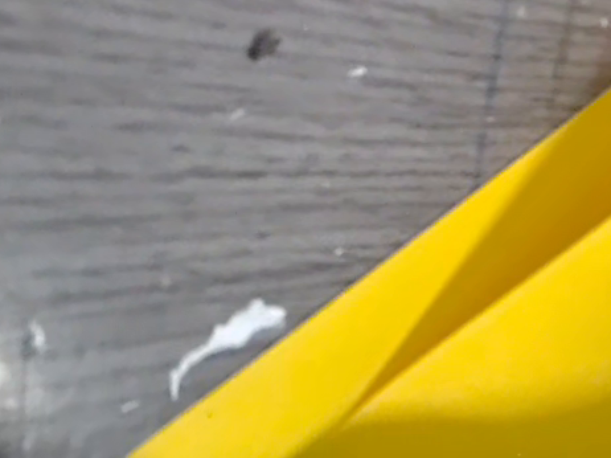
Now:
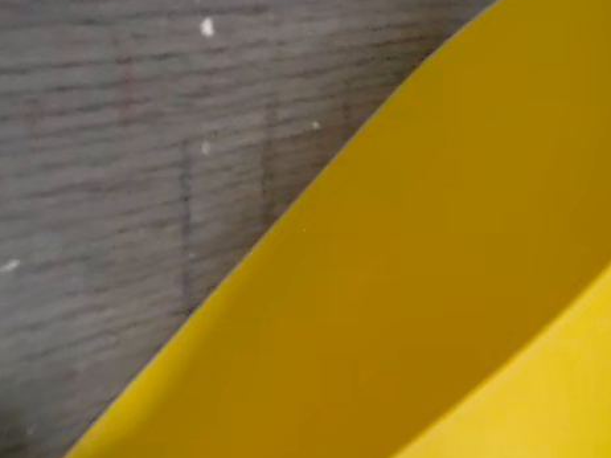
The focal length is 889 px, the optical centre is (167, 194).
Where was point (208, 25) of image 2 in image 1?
out of view
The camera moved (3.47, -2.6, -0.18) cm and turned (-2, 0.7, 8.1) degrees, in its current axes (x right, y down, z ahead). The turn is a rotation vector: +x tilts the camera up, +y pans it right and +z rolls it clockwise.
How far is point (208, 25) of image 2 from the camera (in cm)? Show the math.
In image 1: out of view, so can't triangulate
Estimated depth: about 11.0 cm
